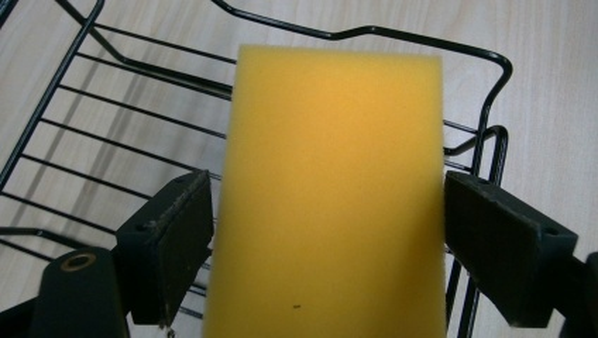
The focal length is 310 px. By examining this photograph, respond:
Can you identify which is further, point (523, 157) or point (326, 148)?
point (523, 157)

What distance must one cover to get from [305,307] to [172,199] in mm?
47

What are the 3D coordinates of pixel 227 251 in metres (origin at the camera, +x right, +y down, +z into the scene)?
(-0.021, 0.024, 0.090)

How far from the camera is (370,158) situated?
0.313 ft

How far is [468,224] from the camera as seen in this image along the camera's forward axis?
8.2 cm

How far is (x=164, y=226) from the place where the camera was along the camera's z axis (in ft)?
0.220

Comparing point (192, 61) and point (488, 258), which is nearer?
point (488, 258)

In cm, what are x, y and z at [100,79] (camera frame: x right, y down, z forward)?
(-11.7, -5.3, 17.8)

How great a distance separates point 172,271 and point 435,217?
71 mm

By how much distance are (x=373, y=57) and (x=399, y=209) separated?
5.1 centimetres

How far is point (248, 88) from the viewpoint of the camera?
0.101 m

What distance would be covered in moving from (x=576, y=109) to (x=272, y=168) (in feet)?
0.593

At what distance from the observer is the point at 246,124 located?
0.098m

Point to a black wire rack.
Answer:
(106, 120)

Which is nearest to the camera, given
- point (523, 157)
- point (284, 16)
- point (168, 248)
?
point (168, 248)

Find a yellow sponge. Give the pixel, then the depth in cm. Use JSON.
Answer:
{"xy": [332, 190], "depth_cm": 9.3}

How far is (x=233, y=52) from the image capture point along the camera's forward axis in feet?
0.591

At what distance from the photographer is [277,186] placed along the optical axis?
0.094 m

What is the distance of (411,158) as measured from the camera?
0.096 metres
